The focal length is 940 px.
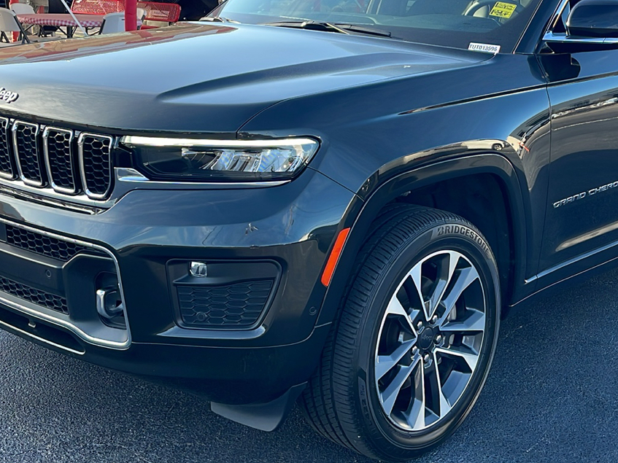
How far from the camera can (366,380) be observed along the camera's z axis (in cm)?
284

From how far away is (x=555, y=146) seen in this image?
11.1 ft

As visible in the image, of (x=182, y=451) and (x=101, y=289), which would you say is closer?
(x=101, y=289)

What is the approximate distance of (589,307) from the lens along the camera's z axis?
15.4ft

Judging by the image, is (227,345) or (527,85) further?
(527,85)

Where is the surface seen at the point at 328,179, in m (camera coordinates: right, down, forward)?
(0.05, -0.14, 2.59)

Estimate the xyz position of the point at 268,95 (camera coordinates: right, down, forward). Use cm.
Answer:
(-11, -39, 268)

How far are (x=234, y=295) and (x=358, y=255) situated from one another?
0.44 meters

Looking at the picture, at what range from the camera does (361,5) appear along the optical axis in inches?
155

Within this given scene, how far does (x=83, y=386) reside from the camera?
12.0 ft

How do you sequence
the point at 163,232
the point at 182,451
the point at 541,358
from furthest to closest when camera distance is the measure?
the point at 541,358 > the point at 182,451 > the point at 163,232

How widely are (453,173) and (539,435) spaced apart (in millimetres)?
1057

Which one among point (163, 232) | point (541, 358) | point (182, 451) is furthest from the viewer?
point (541, 358)

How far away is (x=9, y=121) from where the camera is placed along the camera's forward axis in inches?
114

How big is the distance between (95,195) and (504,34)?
5.39 feet

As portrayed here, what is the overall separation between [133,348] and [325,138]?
0.79 m

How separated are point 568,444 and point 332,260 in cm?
127

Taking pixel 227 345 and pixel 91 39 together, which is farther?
pixel 91 39

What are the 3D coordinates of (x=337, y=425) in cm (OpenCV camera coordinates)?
(9, 60, 291)

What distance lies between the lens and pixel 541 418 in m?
3.48

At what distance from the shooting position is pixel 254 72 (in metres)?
2.92

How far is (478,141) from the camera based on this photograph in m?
3.04

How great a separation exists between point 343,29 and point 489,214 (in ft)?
3.26
